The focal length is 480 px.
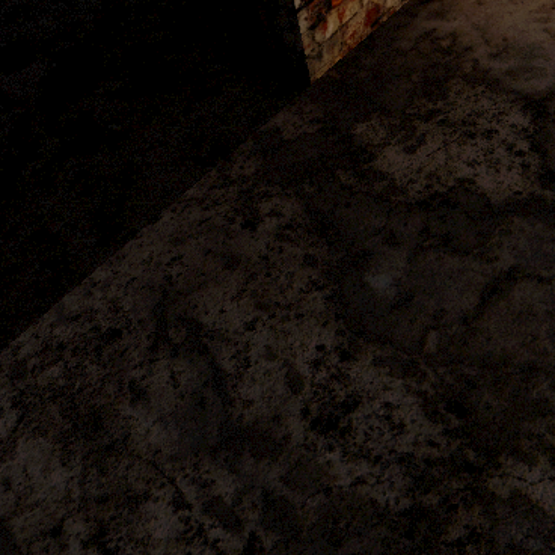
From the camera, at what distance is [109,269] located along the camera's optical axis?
1.89 meters

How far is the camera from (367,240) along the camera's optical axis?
1.65 meters

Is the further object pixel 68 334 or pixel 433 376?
pixel 68 334

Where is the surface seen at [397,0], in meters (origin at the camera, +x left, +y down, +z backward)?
(-0.58, -1.31, -2.45)

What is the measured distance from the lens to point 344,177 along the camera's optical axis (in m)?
1.87

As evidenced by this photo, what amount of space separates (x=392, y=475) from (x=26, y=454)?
1121 millimetres

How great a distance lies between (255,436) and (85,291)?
0.94m

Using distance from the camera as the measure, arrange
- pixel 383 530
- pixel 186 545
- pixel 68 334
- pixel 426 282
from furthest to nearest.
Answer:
pixel 68 334, pixel 426 282, pixel 186 545, pixel 383 530

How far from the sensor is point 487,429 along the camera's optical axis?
1178mm

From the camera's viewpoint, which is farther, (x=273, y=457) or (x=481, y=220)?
(x=481, y=220)

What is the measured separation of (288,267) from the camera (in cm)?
167

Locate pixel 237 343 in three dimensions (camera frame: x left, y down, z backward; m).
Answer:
(0.13, 0.22, -1.53)

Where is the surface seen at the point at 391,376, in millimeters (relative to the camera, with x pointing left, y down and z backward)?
(-319, 282, -1329)

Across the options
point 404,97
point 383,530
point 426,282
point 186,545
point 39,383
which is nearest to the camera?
point 383,530

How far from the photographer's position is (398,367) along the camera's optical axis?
1.34 m

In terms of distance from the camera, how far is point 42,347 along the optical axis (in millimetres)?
1731

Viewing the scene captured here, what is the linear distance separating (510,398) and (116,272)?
1.42 metres

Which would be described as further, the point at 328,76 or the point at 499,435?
the point at 328,76

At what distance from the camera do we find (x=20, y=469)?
4.75ft

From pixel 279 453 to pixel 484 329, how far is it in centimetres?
67

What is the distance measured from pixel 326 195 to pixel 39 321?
46.1 inches

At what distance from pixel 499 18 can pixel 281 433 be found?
6.72ft

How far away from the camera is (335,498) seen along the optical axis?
1166 mm
